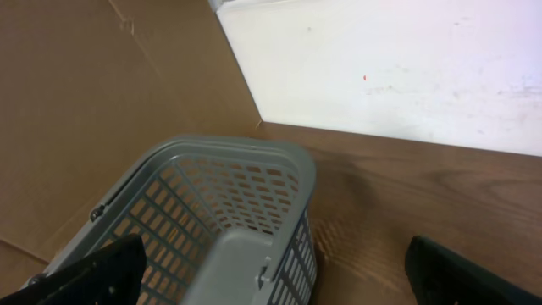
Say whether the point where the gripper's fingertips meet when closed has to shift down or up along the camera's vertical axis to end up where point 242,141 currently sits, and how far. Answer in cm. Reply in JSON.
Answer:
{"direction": "up", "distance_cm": 5.1}

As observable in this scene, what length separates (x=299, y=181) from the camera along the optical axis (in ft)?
1.04

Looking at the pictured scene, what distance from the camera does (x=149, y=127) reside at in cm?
58.7

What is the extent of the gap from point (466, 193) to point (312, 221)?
30.7 centimetres

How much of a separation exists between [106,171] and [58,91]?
0.16 meters

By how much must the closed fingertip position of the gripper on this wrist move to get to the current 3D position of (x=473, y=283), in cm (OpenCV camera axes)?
(4.8, -0.3, -3.2)

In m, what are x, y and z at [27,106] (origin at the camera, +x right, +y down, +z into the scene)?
(-0.375, -0.071, 0.415)

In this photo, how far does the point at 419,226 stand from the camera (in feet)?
1.69

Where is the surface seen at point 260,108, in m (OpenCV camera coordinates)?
(-0.040, -0.141, 0.879)

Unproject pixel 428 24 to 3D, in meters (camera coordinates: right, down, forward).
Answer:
(0.271, -0.224, 0.476)

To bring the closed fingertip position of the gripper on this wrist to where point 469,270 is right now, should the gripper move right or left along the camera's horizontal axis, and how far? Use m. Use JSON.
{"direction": "right", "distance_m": 0.049}

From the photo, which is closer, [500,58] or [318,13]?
[500,58]

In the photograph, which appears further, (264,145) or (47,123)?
(47,123)

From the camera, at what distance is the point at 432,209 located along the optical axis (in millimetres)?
530

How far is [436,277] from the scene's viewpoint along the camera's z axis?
0.253ft

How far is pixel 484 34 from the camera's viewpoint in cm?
44.4

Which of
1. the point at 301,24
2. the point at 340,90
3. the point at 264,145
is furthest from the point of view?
the point at 340,90

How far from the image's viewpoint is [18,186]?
0.42 metres

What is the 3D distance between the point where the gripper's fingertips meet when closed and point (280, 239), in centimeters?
18.7

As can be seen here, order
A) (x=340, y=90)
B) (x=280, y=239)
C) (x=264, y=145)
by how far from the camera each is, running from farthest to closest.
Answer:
(x=340, y=90) > (x=264, y=145) > (x=280, y=239)

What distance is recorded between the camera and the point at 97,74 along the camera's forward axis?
48.7 cm

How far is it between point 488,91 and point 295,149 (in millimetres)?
411

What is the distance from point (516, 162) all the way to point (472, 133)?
9.4 cm

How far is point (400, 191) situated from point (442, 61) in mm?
265

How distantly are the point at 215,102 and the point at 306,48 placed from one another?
27.3cm

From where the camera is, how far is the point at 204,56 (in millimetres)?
679

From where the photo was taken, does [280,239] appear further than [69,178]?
No
